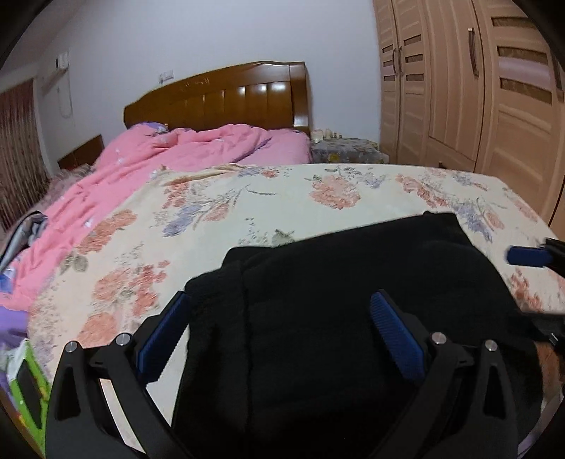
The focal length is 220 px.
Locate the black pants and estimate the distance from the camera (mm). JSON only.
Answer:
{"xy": [335, 299], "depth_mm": 135}

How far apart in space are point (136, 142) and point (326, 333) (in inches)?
63.75

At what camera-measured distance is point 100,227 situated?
1.077 ft

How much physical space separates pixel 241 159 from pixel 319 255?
0.906 m

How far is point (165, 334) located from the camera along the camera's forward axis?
0.077m

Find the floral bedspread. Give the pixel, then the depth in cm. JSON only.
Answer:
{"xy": [247, 212], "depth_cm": 35.5}

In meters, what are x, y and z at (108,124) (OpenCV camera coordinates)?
(-1.991, -1.238, 1.672)

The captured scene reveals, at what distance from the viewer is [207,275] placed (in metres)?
0.158

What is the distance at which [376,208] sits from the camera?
0.329 m

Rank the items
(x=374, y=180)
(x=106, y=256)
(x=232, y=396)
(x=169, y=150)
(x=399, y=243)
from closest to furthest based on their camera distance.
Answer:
1. (x=232, y=396)
2. (x=399, y=243)
3. (x=106, y=256)
4. (x=374, y=180)
5. (x=169, y=150)

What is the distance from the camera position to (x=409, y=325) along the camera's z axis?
0.073 m

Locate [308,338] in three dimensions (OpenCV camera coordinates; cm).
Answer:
(1.6, 6.2, 11.6)

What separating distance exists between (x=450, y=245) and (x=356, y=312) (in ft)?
0.419

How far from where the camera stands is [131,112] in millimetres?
1532

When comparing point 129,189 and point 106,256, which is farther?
point 129,189

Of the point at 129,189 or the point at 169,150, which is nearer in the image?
the point at 129,189

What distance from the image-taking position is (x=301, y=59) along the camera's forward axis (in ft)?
4.305

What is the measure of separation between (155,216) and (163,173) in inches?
8.70

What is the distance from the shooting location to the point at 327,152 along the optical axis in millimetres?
1391
